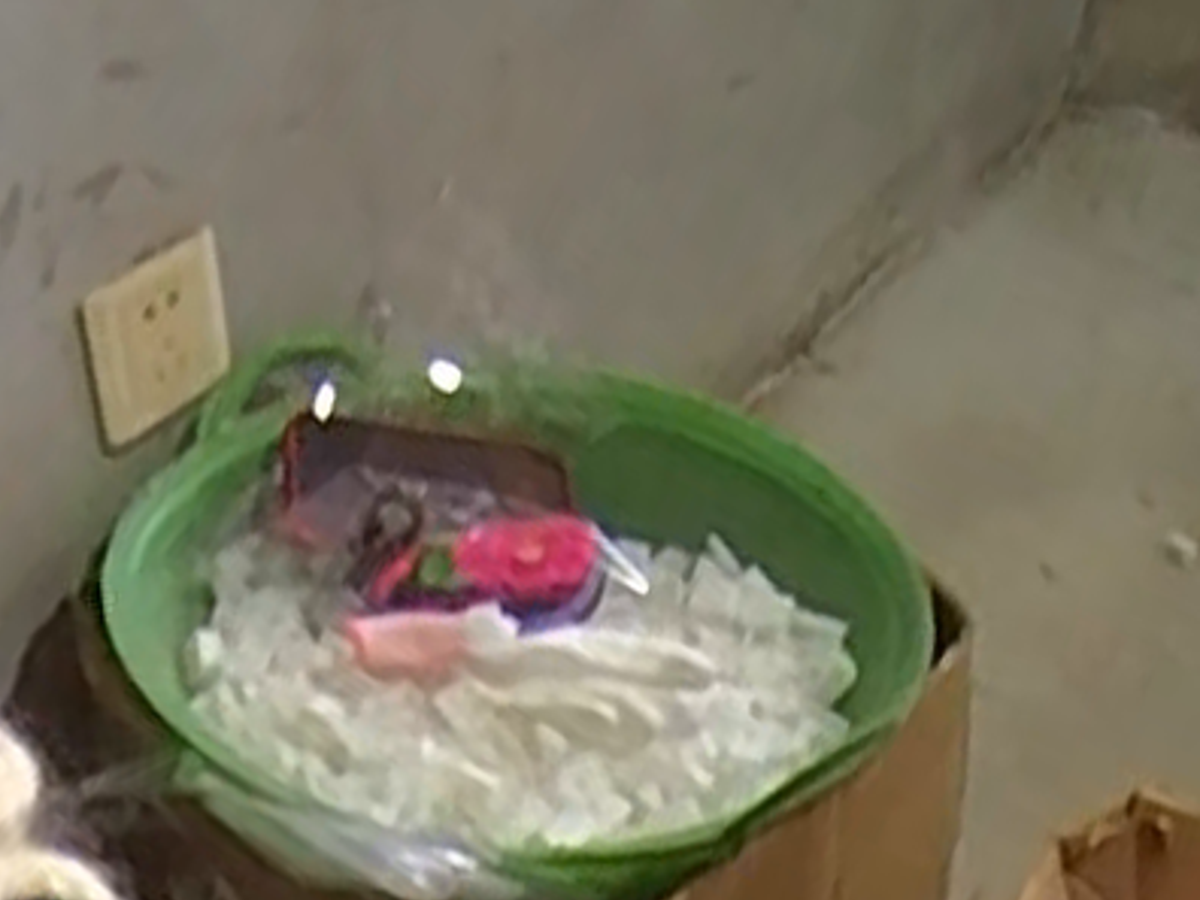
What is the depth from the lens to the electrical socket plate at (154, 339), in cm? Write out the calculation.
Edge pixels: (208, 226), (106, 452)
Physical span parallel to the image plane ≈ 12.4 cm
Span in pixels = sqrt((208 - 106)^2 + (452 - 226)^2) = 248 px
Focal length ≈ 2050 px
Distance from the camera = focal length * physical span / span in pixels = 2050 * 12.4 / 248 = 102.5 cm
